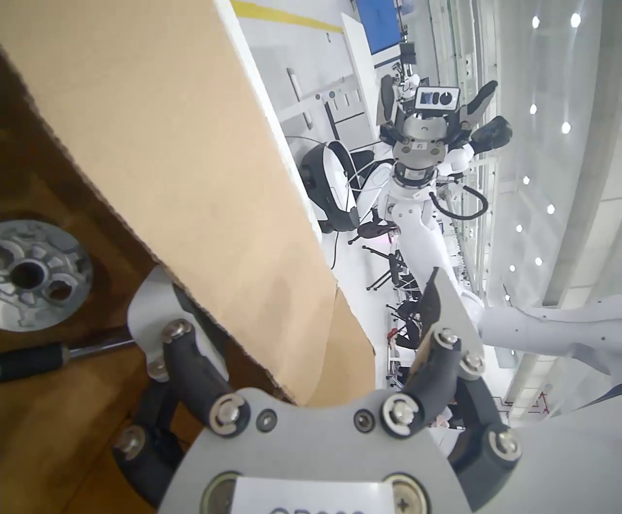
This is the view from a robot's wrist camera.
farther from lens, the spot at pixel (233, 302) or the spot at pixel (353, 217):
the spot at pixel (353, 217)
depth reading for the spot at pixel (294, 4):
208 centimetres
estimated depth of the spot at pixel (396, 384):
379 centimetres
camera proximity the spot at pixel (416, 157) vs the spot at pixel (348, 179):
the spot at pixel (416, 157)
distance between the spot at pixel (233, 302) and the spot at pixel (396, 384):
444 centimetres
